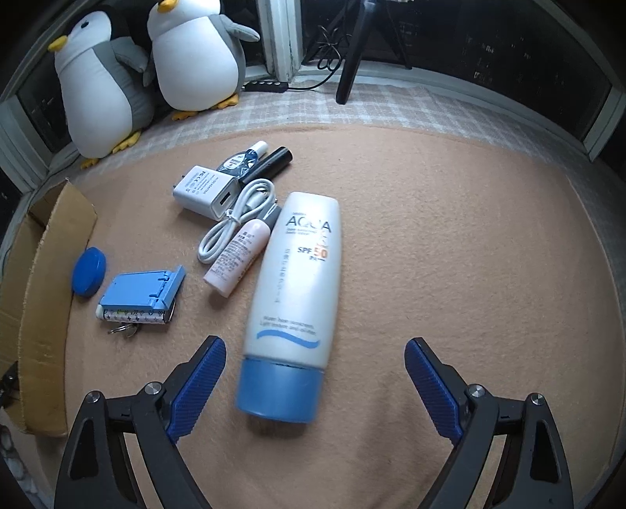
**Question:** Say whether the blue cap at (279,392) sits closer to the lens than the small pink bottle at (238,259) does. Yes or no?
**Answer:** Yes

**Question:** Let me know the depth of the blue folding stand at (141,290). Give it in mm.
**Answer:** About 143 millimetres

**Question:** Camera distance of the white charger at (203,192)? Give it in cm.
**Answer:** About 16.4 centimetres

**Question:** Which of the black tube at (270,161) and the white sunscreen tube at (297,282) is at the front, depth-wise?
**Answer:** The white sunscreen tube

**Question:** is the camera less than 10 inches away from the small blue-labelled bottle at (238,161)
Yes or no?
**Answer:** Yes

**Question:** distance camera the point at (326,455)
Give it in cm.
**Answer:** About 11.2 centimetres

